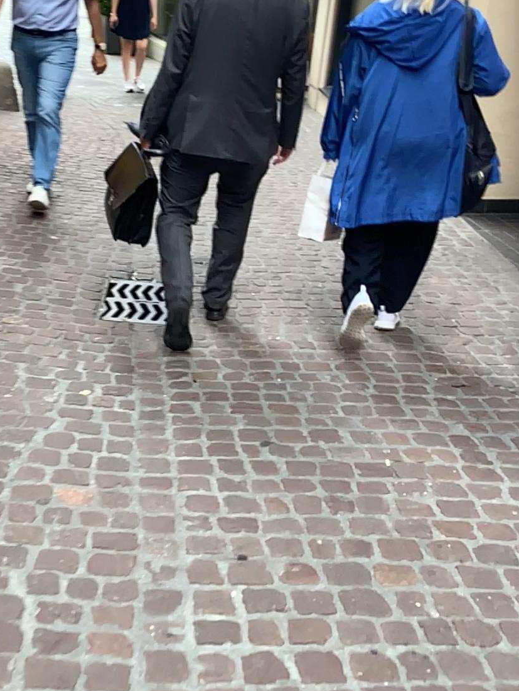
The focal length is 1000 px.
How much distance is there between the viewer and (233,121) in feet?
11.8

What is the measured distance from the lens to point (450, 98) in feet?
12.0

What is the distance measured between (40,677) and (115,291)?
2337 millimetres

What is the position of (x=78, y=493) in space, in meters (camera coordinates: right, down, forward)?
(-0.49, 0.40, 2.69)

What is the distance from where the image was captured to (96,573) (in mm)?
2356

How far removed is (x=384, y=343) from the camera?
4.05 meters

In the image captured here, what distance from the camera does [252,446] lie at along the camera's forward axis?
3.09 m

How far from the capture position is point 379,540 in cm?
263

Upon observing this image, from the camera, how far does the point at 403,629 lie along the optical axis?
2271 millimetres

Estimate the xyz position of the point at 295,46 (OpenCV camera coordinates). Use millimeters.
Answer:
(133, -1113, 3665)

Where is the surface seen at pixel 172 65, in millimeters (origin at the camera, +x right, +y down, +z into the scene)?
(-317, -1022, 3584)

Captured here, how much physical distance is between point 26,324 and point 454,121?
70.7 inches

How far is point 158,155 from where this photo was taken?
3.71m

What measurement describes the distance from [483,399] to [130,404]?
1.25 metres

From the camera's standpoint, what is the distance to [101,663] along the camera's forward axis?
2063 mm

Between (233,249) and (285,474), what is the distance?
4.26 ft
